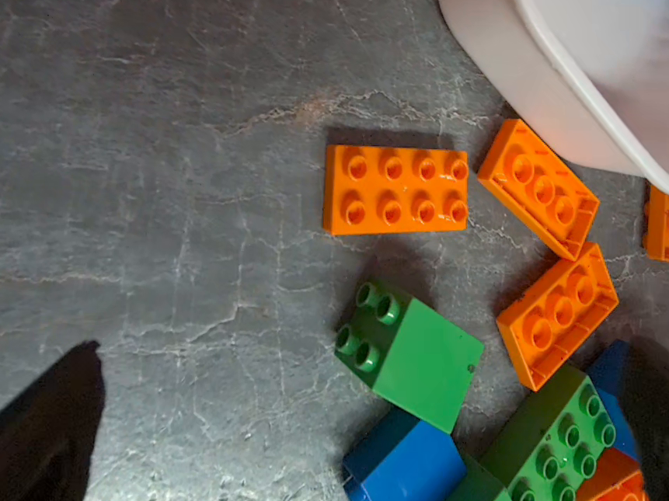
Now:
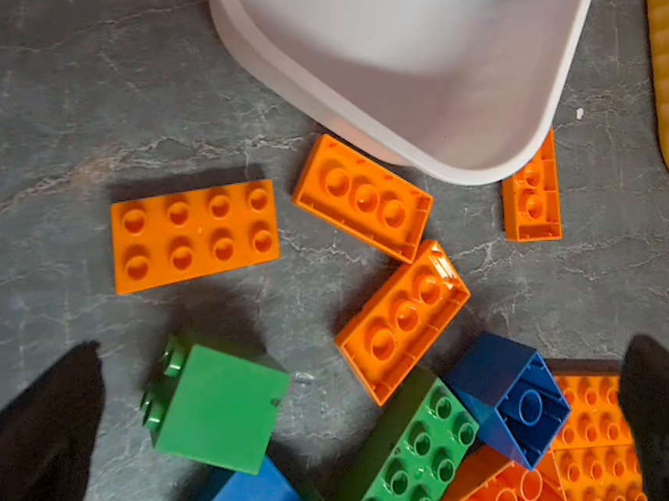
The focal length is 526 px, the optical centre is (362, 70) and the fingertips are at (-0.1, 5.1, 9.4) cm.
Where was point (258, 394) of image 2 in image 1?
[459, 357]
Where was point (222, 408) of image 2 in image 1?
[429, 363]
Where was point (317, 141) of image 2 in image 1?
[506, 124]
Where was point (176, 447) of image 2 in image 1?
[389, 392]
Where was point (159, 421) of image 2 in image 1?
[376, 363]
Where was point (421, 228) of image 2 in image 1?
[586, 229]
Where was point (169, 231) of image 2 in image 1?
[382, 183]
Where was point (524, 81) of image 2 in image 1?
out of view
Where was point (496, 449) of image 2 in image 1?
[627, 455]
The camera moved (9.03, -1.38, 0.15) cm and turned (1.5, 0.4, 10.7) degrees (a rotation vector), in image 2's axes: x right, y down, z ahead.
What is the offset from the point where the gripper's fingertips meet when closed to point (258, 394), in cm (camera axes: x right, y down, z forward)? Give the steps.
Same point in image 1: (459, 357)
Lens distortion: small
Without the rotation = (459, 357) rotated by (-1.5, -0.4, -10.7) degrees = (510, 351)
Parallax in x = 510 − 258 = 252 px
Pixels from centre = 510 − 362 = 148 px
Depth = (focal length × move right − pixels from centre × move ahead) ÷ parallax = (526 × 9.03 − 148 × 0.15) ÷ 252 = (4749.78 − 22.2) ÷ 252 = 4727.58 ÷ 252 = 18.8 cm
Right of the camera ≈ -3.7 cm
Down from the camera ≈ 10.9 cm
Offset = (right, down, depth) − fingertips = (-3.7, 10.9, 18.8) − (-0.1, 5.1, 9.4) = (-3.6, 5.8, 9.4) cm
Between the fingers? no
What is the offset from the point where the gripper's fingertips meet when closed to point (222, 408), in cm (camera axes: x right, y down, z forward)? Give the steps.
Same point in image 1: (429, 363)
Lens distortion: small
Without the rotation = (429, 363) rotated by (-1.5, -0.4, -10.7) degrees = (481, 363)
Parallax in x = 481 − 222 = 259 px
Pixels from centre = 481 − 362 = 119 px
Depth = (focal length × move right − pixels from centre × move ahead) ÷ parallax = (526 × 9.03 − 119 × 0.15) ÷ 259 = (4749.78 − 17.85) ÷ 259 = 4731.93 ÷ 259 = 18.3 cm
Right of the camera ≈ -4.9 cm
Down from the camera ≈ 11.0 cm
Offset = (right, down, depth) − fingertips = (-4.9, 11.0, 18.3) − (-0.1, 5.1, 9.4) = (-4.8, 5.9, 8.9) cm
Between the fingers? no
